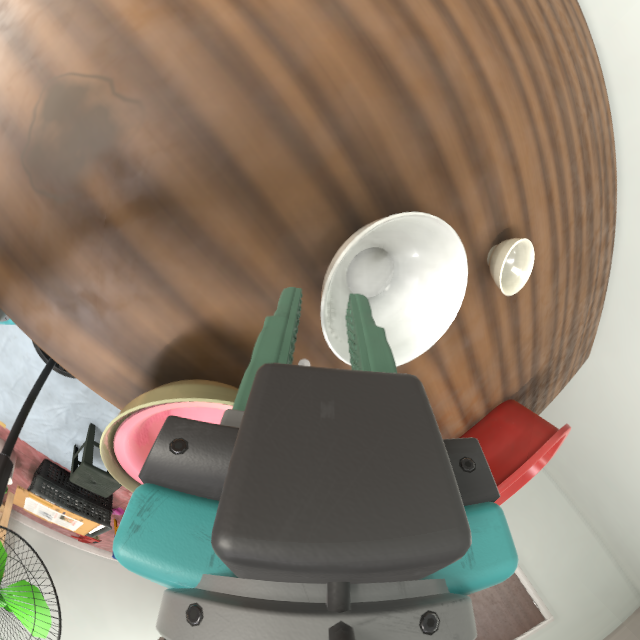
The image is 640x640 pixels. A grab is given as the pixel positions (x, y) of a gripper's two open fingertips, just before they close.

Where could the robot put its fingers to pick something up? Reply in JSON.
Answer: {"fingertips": [[485, 293], [513, 223]]}

